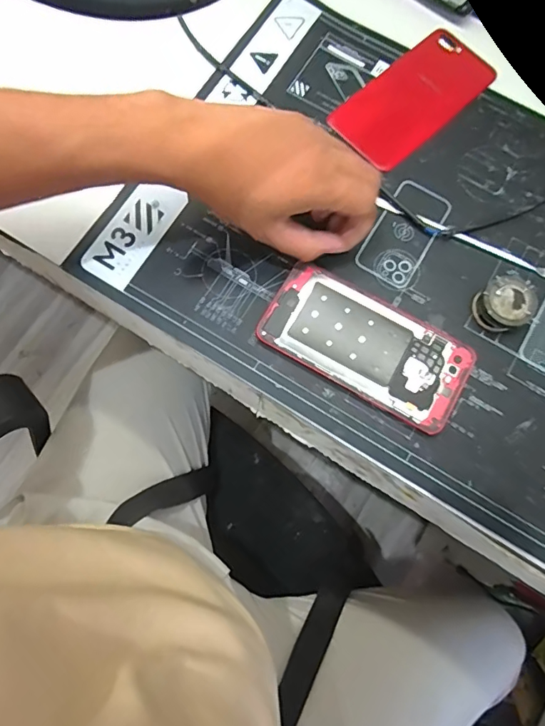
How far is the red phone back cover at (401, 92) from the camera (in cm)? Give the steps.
Edges: (352, 148), (472, 51)
Physical size parallel to the image plane ≈ 13.5 cm
Size in pixels = √((472 − 352)² + (148 − 51)²) = 154 px
Focal length ≈ 470 px
Distance from the camera = focal length × physical size / size in pixels = 470 × 13.5 / 154 = 41.2 cm
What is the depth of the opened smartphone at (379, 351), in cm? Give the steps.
Edges: (274, 295), (460, 396)
Physical size parallel to the image plane ≈ 15.9 cm
Size in pixels = √((460 − 274)² + (396 − 295)²) = 212 px
Distance from the camera = focal length × physical size / size in pixels = 470 × 15.9 / 212 = 35.2 cm
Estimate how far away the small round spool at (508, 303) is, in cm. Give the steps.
Edges: (471, 303), (538, 303)
Physical size parallel to the image plane ≈ 5.1 cm
Size in pixels = 538 − 471 = 67 px
Distance from the camera = focal length × physical size / size in pixels = 470 × 5.1 / 67 = 35.8 cm
